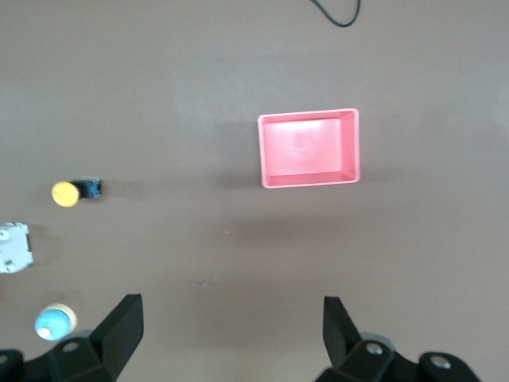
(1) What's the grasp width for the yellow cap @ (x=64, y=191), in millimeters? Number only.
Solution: 42
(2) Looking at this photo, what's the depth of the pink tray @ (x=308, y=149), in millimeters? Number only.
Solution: 519
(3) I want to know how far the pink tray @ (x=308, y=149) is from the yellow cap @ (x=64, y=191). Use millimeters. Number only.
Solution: 390
